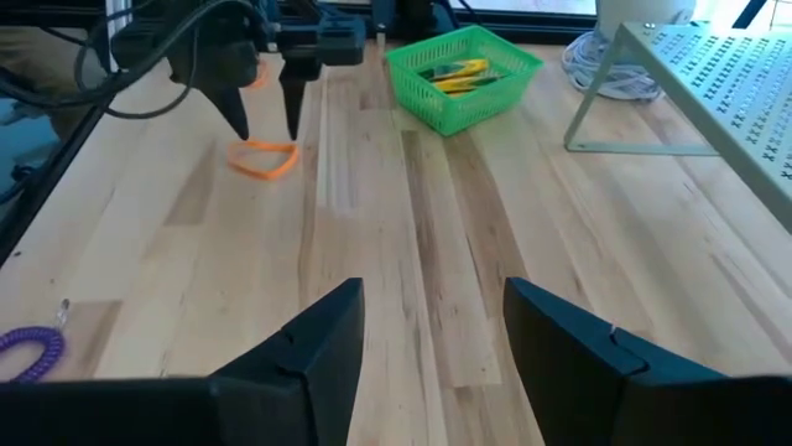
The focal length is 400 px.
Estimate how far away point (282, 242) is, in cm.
33.4
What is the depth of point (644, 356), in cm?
6.3
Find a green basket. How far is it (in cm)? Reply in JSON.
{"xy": [449, 113], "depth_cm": 41.5}
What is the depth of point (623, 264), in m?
0.348
